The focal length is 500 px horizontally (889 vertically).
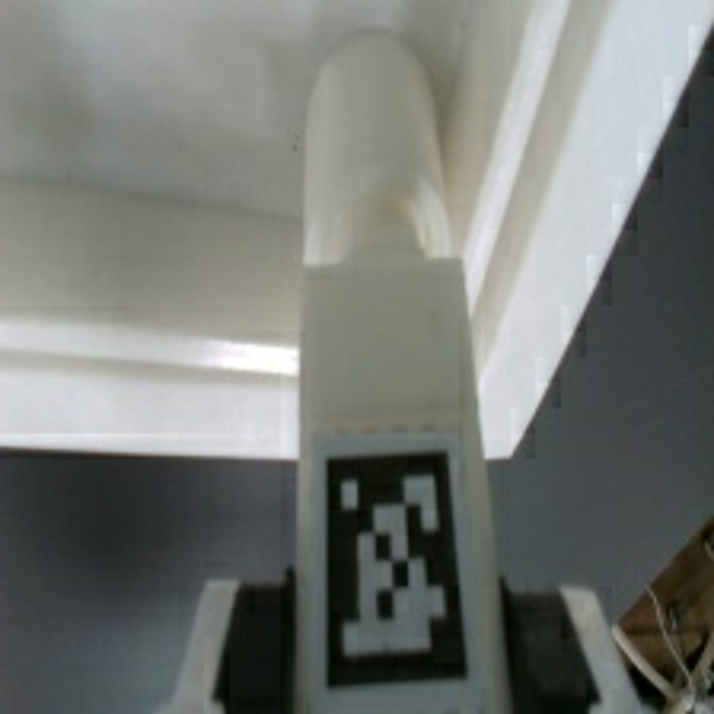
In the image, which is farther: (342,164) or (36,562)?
(36,562)

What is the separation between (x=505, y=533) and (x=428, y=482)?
0.187 metres

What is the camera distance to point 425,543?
0.240 feet

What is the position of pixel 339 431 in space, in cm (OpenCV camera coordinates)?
(-0.3, 0.7, 7.7)

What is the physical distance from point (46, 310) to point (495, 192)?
4.14 inches

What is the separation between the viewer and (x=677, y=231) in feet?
0.526

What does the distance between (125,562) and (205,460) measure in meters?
0.065

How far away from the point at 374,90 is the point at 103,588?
0.677ft

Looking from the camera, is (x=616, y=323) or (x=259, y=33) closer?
(x=259, y=33)

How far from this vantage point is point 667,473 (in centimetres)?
23.2

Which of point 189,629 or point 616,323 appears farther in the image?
point 189,629

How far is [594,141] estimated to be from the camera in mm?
104

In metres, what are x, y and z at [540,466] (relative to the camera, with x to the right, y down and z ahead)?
(0.078, 0.028, 0.221)

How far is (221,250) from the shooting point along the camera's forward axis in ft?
0.442

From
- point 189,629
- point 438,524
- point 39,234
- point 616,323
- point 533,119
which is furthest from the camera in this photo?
point 189,629

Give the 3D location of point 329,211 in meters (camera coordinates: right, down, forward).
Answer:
(-0.007, -0.017, 0.107)

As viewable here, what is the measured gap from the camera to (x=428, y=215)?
106 mm

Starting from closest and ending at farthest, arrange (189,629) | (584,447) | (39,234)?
1. (39,234)
2. (584,447)
3. (189,629)

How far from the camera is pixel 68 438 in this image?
0.133m

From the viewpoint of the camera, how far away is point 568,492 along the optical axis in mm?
233

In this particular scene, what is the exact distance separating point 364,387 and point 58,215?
9.6 centimetres

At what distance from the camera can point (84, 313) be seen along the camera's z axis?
4.75 inches

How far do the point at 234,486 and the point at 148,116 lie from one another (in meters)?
0.105
